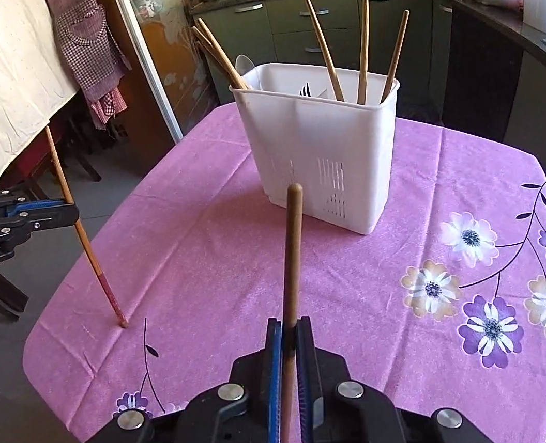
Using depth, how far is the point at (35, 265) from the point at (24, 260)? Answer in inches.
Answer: 6.9 in.
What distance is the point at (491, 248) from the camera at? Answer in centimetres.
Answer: 28.5 cm.
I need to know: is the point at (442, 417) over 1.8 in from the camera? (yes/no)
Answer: Yes.
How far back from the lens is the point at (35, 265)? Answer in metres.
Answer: 1.507 m.
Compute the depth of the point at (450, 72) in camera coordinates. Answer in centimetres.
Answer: 124.6 cm.
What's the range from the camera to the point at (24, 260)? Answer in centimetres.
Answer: 156.5 cm.
